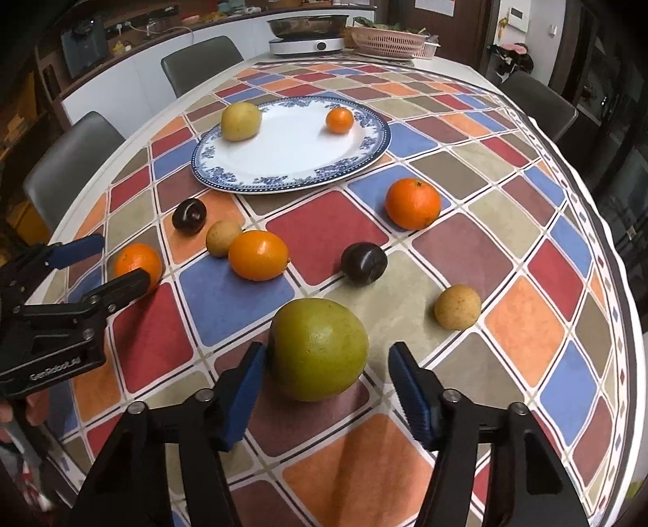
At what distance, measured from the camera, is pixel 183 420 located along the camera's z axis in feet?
0.19

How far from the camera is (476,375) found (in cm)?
12.4

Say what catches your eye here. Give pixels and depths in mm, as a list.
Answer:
- green fruit (318, 348): 92 mm

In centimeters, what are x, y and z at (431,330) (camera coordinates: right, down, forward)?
(6.2, 3.1, 13.9)

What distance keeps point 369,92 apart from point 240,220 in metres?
0.33

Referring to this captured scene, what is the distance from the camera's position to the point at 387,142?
8.34 inches

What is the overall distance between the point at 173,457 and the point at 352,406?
0.12m

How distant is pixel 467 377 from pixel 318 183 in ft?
0.56

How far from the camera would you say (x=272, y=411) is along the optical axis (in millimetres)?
120

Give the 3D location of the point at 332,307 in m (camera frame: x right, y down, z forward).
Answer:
(0.002, 0.012, 0.104)

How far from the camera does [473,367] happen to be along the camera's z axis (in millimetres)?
127

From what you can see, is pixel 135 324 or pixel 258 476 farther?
pixel 135 324

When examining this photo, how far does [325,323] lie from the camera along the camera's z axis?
0.10 metres

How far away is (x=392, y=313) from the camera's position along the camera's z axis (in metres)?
0.15

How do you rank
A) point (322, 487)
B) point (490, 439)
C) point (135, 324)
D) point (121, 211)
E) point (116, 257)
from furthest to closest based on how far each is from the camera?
point (121, 211) > point (116, 257) > point (135, 324) > point (322, 487) > point (490, 439)

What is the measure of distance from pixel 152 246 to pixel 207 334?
107 mm

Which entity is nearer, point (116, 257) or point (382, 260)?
point (382, 260)

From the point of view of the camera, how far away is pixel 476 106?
0.34m
